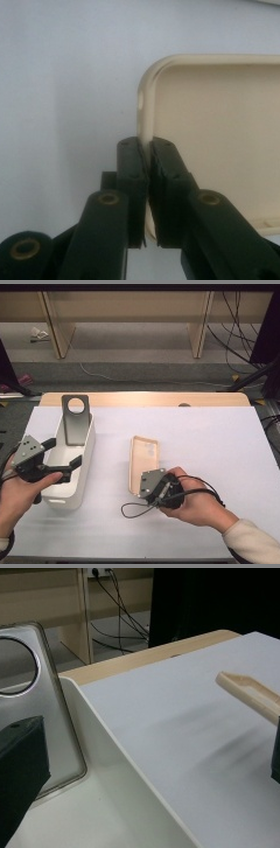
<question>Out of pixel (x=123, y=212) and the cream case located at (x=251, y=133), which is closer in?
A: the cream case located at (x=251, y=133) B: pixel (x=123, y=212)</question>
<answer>B</answer>
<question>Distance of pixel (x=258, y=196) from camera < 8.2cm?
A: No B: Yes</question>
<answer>A</answer>
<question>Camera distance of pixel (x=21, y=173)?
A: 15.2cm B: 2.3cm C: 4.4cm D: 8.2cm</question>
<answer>A</answer>
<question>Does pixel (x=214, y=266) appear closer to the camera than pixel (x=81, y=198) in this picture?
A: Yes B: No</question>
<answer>A</answer>
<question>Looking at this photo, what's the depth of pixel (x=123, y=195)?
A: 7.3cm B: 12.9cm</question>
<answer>A</answer>
